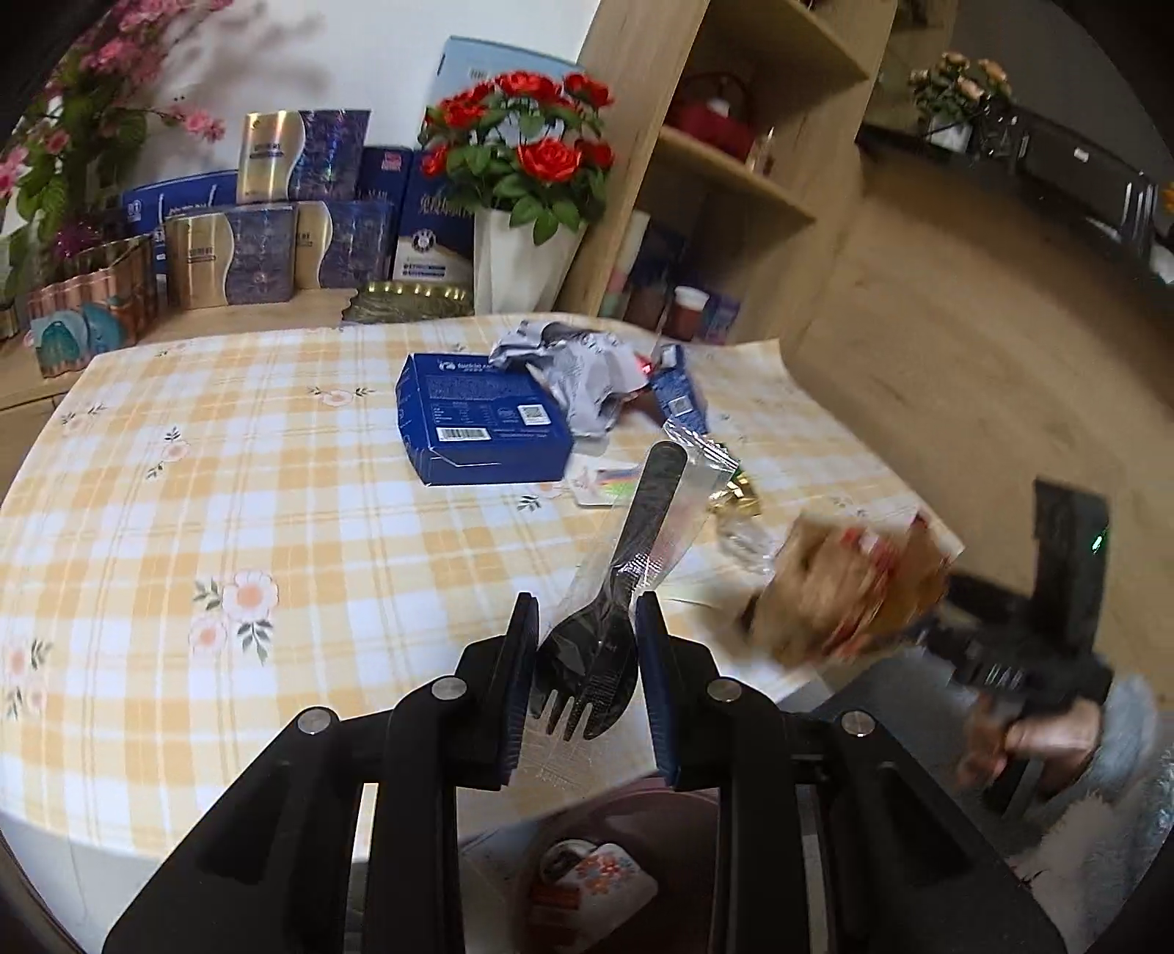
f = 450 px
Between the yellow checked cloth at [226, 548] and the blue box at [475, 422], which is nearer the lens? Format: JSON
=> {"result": "yellow checked cloth"}
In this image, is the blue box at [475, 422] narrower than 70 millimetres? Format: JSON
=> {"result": false}
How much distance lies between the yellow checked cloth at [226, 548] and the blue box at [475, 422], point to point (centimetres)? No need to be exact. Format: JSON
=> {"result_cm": 21}
